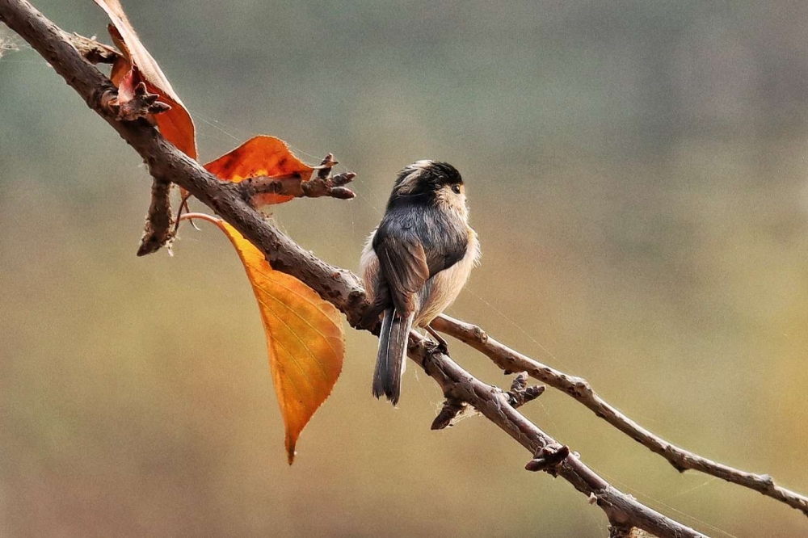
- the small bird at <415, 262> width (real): 4.3 cm.
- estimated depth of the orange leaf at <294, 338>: 43.1 cm.
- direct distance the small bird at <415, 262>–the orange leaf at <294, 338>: 5.7 cm.
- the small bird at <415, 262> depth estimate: 43.0 cm.
